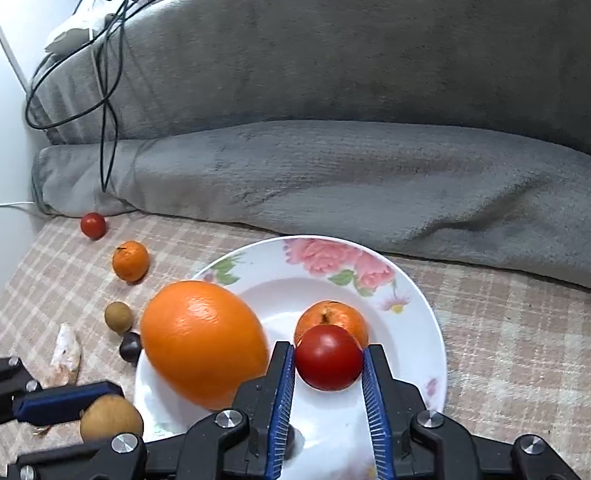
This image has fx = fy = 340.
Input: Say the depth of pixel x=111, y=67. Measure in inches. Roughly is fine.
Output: 11 inches
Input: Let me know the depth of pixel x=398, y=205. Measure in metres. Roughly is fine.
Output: 0.22 metres
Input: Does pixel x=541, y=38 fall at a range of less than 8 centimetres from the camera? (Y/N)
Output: N
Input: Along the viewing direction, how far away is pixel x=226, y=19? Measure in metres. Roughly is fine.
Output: 0.21 metres
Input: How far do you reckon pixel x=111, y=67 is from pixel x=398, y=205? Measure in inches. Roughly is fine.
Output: 12 inches
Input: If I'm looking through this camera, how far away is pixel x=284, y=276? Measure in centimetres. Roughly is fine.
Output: 23 centimetres
